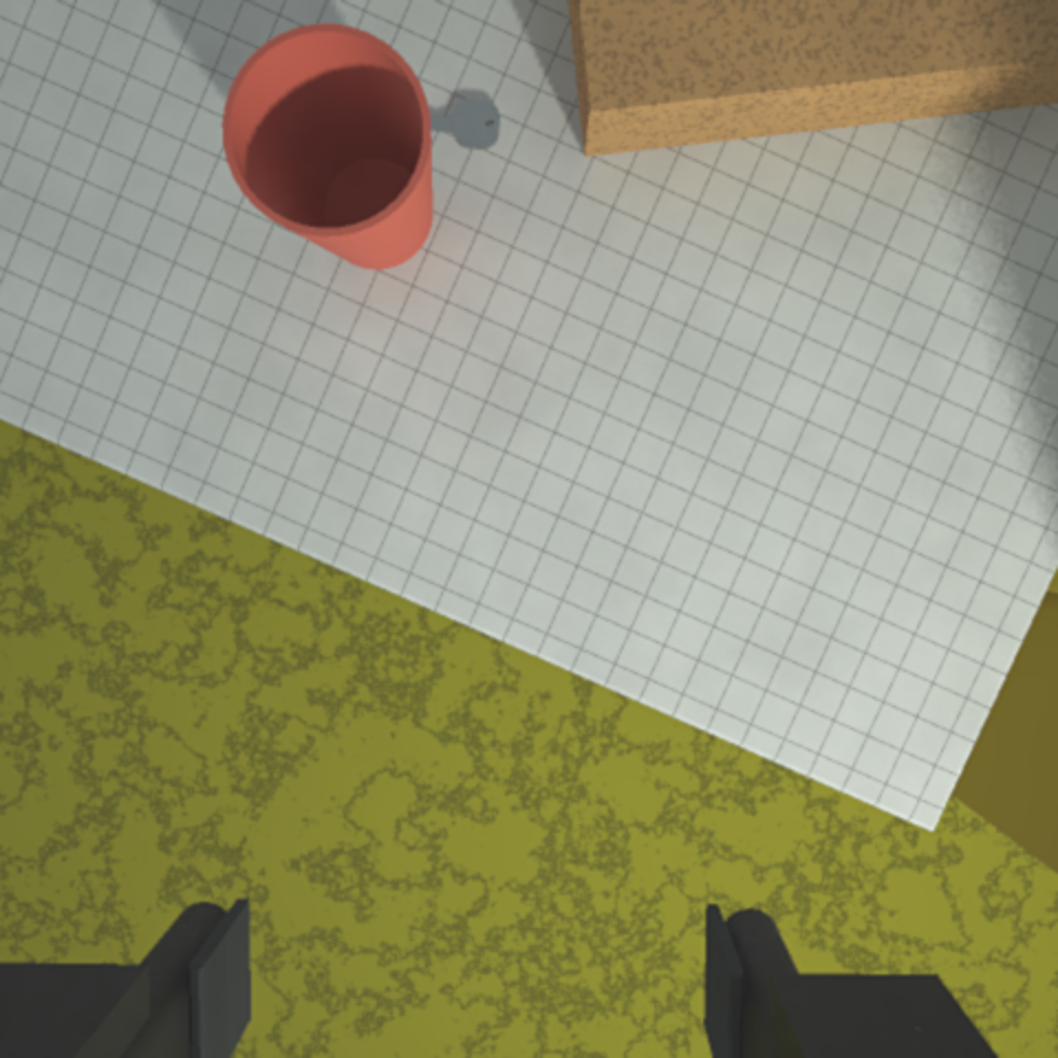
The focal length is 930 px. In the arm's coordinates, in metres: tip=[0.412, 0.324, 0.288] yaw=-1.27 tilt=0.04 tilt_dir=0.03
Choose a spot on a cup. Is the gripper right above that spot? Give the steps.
Cup: at (333, 142)
Going straight down, the gripper lands at: (526, 619)
Offset right in the image ≈ -0.088 m
Offset up in the image ≈ 0.220 m
Image right, in the arm's axes = (cos(yaw), sin(yaw)) = (cos(-1.27), sin(-1.27)) = (0.296, -0.955)
Image up, in the arm's axes = (-sin(yaw), cos(yaw)) = (0.955, 0.296)
Move = offset right × image right + offset up × image up = -0.088 × (0.296, -0.955) + 0.220 × (0.955, 0.296) = (0.184, 0.149) m
Target = tip + move = (0.412, 0.324) + (0.184, 0.149) = (0.596, 0.473) m
Length of the move = √(0.184² + 0.149²) = 0.237 m
Lined up (within 0.02 m)? 0.237 ≥ 0.02, so no
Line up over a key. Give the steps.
Key: at (470, 124)
Going straight down, the gripper lands at: (526, 619)
Offset right in the image ≈ -0.028 m
Offset up in the image ≈ 0.238 m
Image right, in the arm's axes = (cos(yaw), sin(yaw)) = (cos(-1.27), sin(-1.27)) = (0.296, -0.955)
Image up, in the arm's axes = (-sin(yaw), cos(yaw)) = (0.955, 0.296)
Move = offset right × image right + offset up × image up = -0.028 × (0.296, -0.955) + 0.238 × (0.955, 0.296) = (0.219, 0.097) m
Target = tip + move = (0.412, 0.324) + (0.219, 0.097) = (0.631, 0.421) m
Length of the move = √(0.219² + 0.097²) = 0.240 m
Lined up before the move (within 0.02 m)? 0.240 ≥ 0.02, so no
